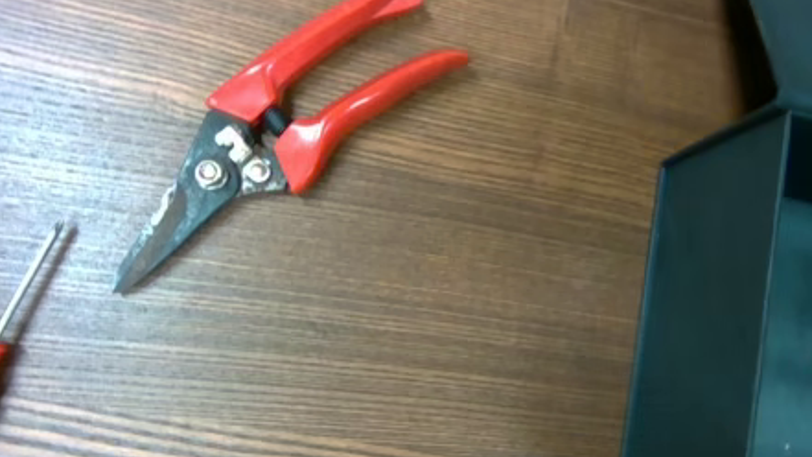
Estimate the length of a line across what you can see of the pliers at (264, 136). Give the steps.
Real size ≈ 5.1 cm
Endpoints: (223, 83), (305, 188)
Size in the image = √((305 − 223)² + (188 − 83)²) = 133 px
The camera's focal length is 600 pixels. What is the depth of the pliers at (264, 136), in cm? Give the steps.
Distance from the camera = focal length × real size / size in the image = 600 × 5.1 / 133 = 23.0 cm
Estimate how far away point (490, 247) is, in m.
0.268
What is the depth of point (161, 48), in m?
0.242
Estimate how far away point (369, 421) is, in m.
0.253
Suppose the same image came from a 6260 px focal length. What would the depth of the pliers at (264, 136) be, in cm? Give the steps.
Distance from the camera = focal length × real size / size in the image = 6260 × 5.1 / 133 = 240.0 cm
